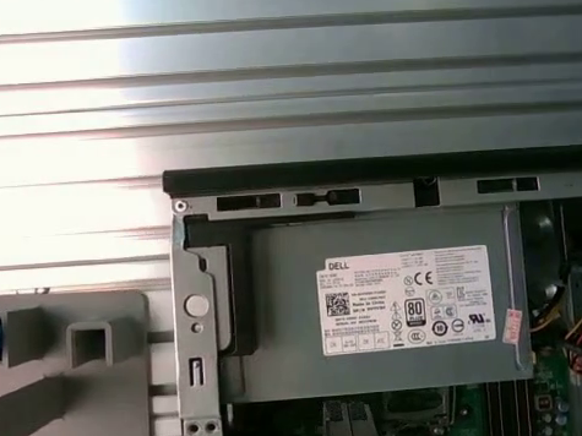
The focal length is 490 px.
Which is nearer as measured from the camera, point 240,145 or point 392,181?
point 392,181

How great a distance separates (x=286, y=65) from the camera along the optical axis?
0.388m

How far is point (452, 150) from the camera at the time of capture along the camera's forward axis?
14.91 inches

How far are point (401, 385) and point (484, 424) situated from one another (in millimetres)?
178

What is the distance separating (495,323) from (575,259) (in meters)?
0.049

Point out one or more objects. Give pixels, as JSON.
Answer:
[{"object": "grey slotted holder", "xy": [58, 357]}]

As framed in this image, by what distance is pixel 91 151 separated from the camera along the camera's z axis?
384 millimetres

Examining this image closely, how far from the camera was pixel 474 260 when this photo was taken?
0.695 ft

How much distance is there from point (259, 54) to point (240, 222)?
8.81 inches

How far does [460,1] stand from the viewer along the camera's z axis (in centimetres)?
39.0

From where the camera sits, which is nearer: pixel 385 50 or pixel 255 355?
pixel 255 355

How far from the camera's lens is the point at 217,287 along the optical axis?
0.656ft

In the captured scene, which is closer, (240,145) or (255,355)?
(255,355)

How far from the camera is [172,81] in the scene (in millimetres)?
388

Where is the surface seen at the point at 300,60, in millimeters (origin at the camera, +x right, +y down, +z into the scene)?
(8, -124, 388)

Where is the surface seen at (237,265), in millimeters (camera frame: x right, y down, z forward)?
(-22, 20, 203)

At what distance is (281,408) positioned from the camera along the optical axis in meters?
0.338

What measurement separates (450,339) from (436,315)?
0.012m
